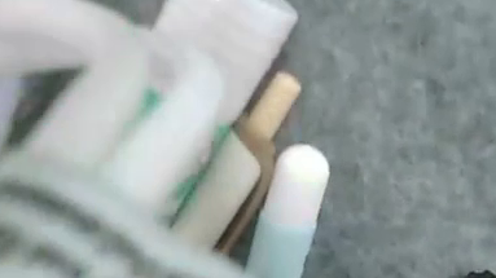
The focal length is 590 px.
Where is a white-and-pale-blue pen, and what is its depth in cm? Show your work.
Location: (286, 210)
Endpoints: (261, 212), (315, 228)
Apparent span = √((315 - 261)² + (228 - 212)²) = 56 px
True span ≈ 1.1 cm
Depth = focal length × true span / apparent span = 590 × 1.1 / 56 = 11.6 cm
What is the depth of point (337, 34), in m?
0.10
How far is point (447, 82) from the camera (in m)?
0.10
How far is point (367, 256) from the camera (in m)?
0.12
